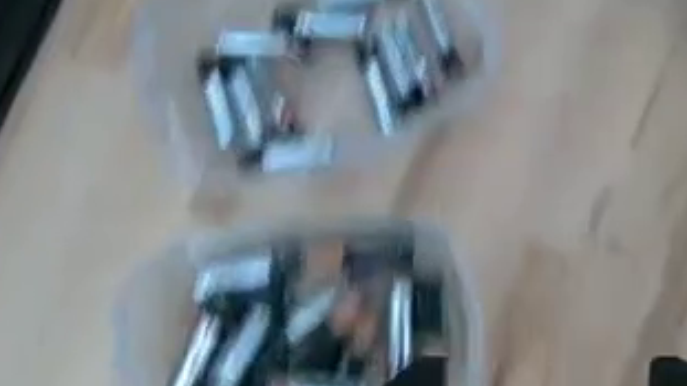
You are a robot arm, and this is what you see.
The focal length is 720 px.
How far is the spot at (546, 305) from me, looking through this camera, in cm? about 34.6 centimeters
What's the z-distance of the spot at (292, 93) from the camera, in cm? about 39.2 centimeters
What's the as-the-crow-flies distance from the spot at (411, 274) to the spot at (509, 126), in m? about 0.093 meters
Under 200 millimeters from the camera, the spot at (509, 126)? no
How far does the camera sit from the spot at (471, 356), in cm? about 34.8 centimeters
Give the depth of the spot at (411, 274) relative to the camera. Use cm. about 35.4 centimeters
